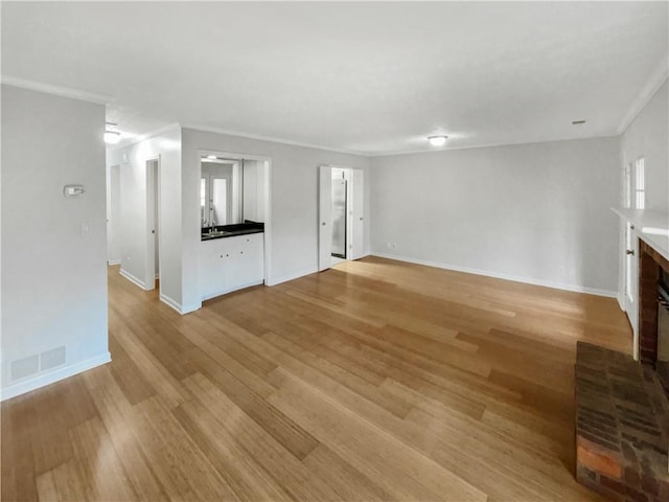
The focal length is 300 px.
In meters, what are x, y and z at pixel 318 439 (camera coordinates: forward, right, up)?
(2.02, -0.11, -1.26)

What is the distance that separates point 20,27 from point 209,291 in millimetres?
3477

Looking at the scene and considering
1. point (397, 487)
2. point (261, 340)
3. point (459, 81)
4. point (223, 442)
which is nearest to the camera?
point (397, 487)

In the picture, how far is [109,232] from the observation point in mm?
6703

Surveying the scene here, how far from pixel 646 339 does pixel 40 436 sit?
15.0 ft

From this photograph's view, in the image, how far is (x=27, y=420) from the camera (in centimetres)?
221

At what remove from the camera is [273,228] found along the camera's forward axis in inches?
209

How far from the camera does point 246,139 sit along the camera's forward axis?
15.4 ft

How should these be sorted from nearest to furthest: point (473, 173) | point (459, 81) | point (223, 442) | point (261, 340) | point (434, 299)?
point (223, 442)
point (459, 81)
point (261, 340)
point (434, 299)
point (473, 173)

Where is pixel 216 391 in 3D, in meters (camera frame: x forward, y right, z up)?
(2.51, -0.97, -1.16)

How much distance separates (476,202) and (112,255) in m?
7.88

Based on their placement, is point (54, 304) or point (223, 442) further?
point (54, 304)

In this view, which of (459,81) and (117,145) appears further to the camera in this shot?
(117,145)

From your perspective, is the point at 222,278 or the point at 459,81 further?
the point at 222,278

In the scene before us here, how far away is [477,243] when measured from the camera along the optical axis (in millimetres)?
6094

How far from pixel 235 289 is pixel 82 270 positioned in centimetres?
237

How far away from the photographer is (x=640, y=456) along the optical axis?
1.59 meters

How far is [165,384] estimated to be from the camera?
8.53ft

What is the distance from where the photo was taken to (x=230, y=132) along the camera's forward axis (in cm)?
441

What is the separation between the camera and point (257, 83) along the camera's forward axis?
2.57 metres

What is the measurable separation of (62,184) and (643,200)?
18.5 feet

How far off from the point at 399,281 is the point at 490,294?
151 centimetres

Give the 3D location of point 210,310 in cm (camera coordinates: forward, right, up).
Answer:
(425, -174, -83)
